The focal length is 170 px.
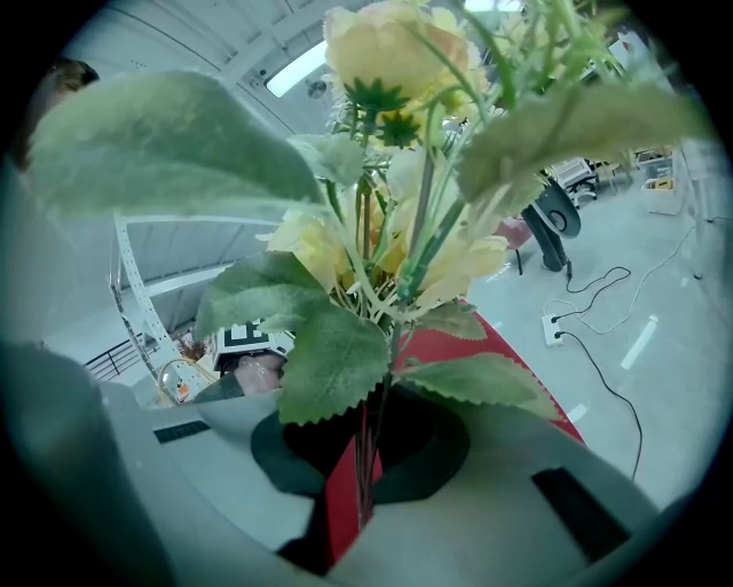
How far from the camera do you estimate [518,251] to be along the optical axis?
1.392m

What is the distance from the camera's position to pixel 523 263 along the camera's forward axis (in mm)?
1442

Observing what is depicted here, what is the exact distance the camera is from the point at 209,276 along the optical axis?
69.0cm

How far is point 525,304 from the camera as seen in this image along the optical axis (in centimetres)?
114.7

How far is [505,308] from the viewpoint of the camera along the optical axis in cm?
128.5

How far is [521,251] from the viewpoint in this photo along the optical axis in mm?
1423

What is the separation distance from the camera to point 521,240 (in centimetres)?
126.4

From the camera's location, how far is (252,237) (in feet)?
4.888
